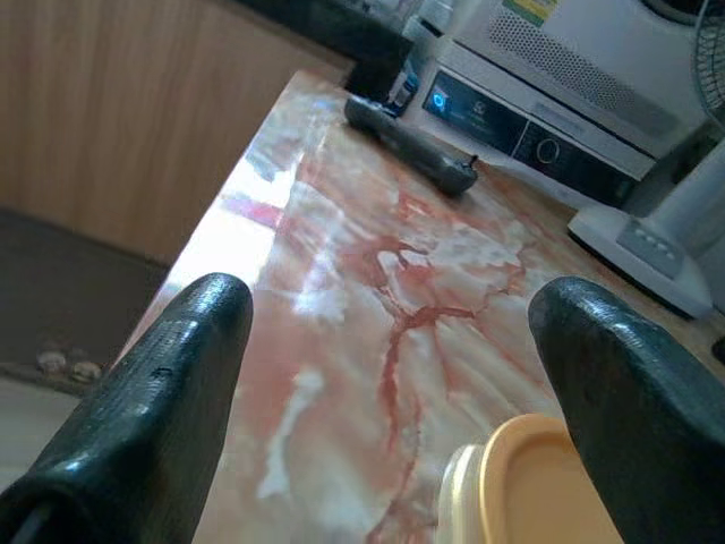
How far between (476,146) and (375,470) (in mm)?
873

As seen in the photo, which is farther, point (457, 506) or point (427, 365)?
point (427, 365)

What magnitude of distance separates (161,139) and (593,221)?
3.155 feet

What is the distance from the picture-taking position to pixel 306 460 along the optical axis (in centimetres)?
19.6

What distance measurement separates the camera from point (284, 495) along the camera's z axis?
17.9cm

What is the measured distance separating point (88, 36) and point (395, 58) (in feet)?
2.160

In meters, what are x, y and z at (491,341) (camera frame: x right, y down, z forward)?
(0.096, 0.053, 0.352)

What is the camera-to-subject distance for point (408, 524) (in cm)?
19.5

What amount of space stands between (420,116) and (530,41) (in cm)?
24.9

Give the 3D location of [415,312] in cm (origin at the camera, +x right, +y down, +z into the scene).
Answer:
(3.5, 2.9, 33.4)

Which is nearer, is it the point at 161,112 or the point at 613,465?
the point at 613,465

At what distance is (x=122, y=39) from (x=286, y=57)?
349 millimetres

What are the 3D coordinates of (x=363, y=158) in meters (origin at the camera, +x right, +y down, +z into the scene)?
(-0.005, -0.140, 0.556)

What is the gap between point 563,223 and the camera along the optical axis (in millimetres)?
781

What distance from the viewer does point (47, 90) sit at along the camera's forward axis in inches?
40.28

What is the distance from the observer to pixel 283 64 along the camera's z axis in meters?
0.990

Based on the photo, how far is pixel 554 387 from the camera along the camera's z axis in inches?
3.82

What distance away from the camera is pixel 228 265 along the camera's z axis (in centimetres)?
27.6

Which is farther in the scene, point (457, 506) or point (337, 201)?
point (337, 201)

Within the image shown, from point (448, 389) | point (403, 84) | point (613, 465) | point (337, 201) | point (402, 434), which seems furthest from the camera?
point (403, 84)

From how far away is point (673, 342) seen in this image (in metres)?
0.074

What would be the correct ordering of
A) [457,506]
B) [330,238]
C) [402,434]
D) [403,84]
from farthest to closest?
[403,84]
[330,238]
[402,434]
[457,506]

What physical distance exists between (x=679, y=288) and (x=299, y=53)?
33.17 inches
